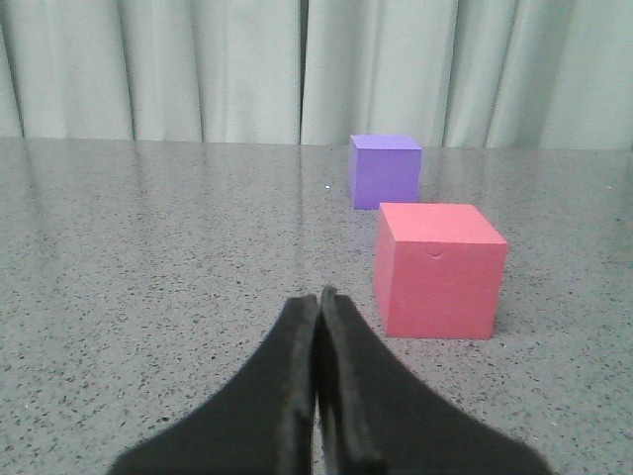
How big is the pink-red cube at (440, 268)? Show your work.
Real span ≈ 7.9 cm
Endpoints: (439, 336), (442, 204)
Span in pixels = √((442 - 439)² + (336 - 204)²) = 132 px
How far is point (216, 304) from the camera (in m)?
0.300
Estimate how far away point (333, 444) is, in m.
0.083
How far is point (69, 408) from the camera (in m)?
0.217
